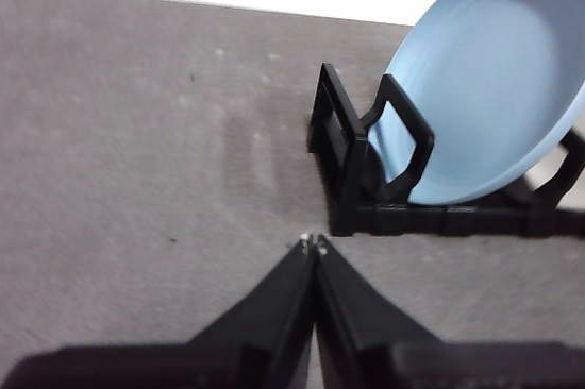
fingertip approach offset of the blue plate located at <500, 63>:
0.244 metres
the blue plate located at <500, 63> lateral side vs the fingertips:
Right
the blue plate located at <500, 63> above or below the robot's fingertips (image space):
Above
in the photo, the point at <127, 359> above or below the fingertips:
Below
